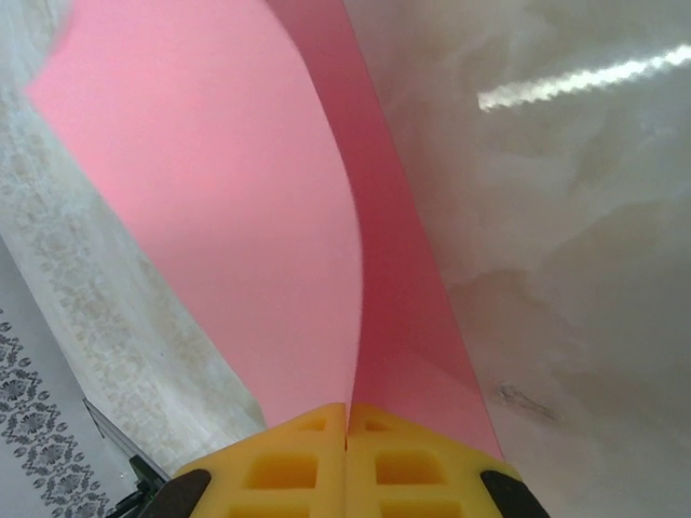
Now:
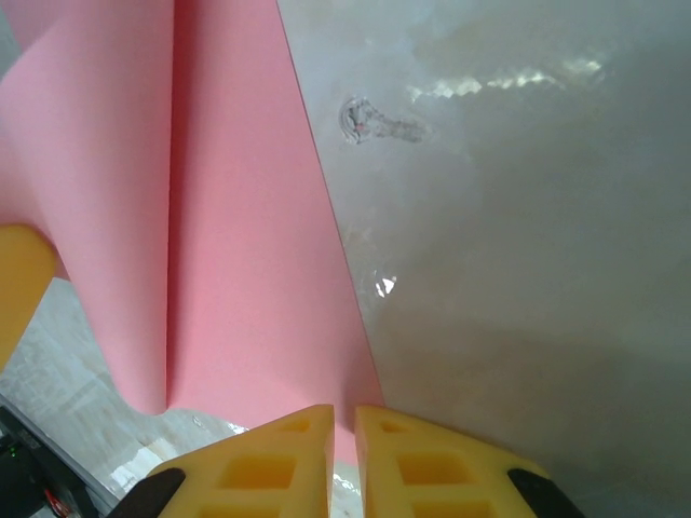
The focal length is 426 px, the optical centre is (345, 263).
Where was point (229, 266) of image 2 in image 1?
hidden
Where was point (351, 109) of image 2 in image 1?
[500, 386]
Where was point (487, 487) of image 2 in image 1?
on the gripper
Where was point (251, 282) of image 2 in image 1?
hidden
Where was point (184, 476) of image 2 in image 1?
on the gripper
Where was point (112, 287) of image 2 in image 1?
hidden
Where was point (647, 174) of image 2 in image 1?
out of view
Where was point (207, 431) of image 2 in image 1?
out of view
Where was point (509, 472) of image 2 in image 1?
on the gripper
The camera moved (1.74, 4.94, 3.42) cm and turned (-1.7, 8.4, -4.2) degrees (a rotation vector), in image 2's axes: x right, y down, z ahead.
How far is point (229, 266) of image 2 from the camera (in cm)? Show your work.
Same point in image 1: hidden, so can't triangulate
Depth by eye: about 9.6 cm
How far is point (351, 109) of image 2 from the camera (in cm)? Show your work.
Same point in image 1: (500, 386)
Lens distortion: small
With the camera's turn undone = (500, 386) rotated by (1.7, -8.4, 4.2) degrees = (423, 376)
Disparity in y = 376 - 109 = 267 px
Pixels from centre = 376 - 263 = 113 px
Depth = (focal length * move down - pixels from centre * move ahead) / disparity = (426 * 4.94 - 113 * 3.42) / 267 = (2104.44 - 386.46) / 267 = 1717.98 / 267 = 6.4 cm
